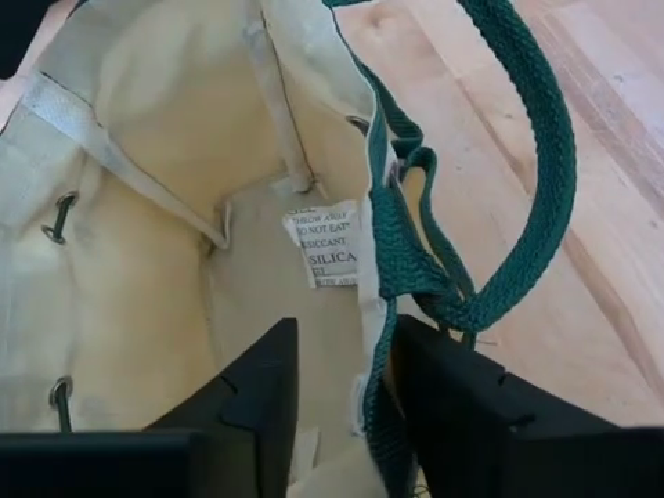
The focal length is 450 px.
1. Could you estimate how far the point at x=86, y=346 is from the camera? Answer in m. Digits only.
0.154
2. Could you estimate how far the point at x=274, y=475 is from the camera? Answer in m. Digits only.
0.072
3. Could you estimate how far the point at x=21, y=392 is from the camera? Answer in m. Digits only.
0.122
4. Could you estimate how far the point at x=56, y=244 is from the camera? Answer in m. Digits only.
0.156
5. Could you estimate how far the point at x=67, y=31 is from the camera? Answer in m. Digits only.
0.156
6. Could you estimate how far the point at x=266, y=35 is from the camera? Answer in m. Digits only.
0.184
